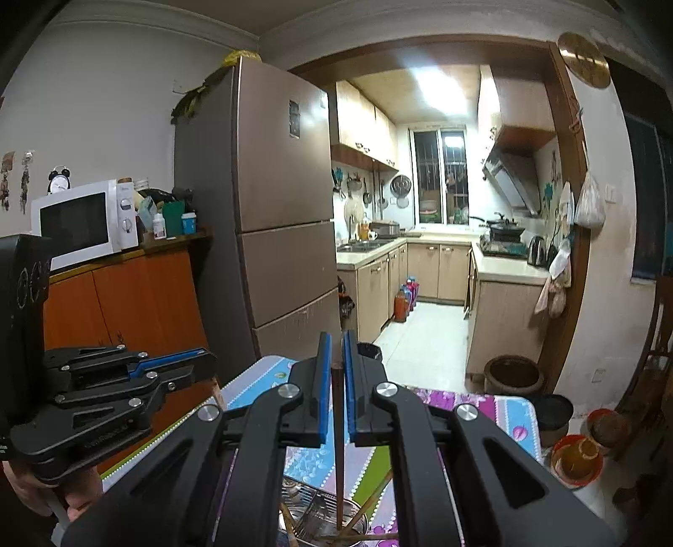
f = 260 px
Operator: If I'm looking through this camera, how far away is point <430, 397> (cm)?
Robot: 53.9 cm
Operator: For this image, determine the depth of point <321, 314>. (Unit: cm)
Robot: 124.4 cm
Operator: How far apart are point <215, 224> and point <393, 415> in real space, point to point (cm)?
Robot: 99.4 cm
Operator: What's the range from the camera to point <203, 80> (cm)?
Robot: 103.9 cm
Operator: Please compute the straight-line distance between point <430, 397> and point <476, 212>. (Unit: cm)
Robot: 306.3 cm
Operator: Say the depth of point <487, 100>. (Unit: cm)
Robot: 135.3 cm
